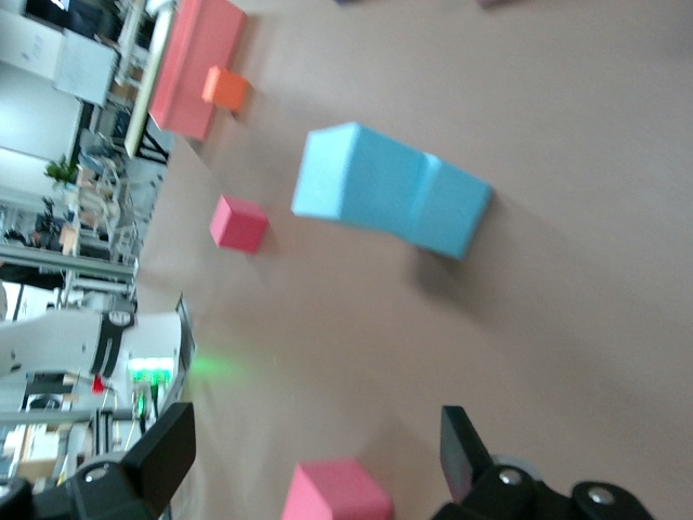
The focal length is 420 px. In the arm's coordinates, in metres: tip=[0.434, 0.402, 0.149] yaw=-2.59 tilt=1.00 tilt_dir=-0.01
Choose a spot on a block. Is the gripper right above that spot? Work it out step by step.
Block: at (330, 490)
Going straight down, the gripper lands at: (534, 410)
Error right in the image ≈ -0.143 m
Error up in the image ≈ -0.054 m
Image right, in the arm's axes = (cos(yaw), sin(yaw)) = (cos(-2.59), sin(-2.59)) = (-0.852, -0.524)
Image up, in the arm's axes = (-sin(yaw), cos(yaw)) = (0.524, -0.852)
Move = error right * image right + error up * image up = -0.143 * (-0.852, -0.524) + (-0.054) * (0.524, -0.852) = (0.094, 0.121) m
Goal = tip + move = (0.434, 0.402) + (0.094, 0.121) = (0.528, 0.523) m
Length of the move = sqrt(0.094^2 + 0.121^2) = 0.153 m
Lined up (within 0.02 m)? 0.153 >= 0.02, so no
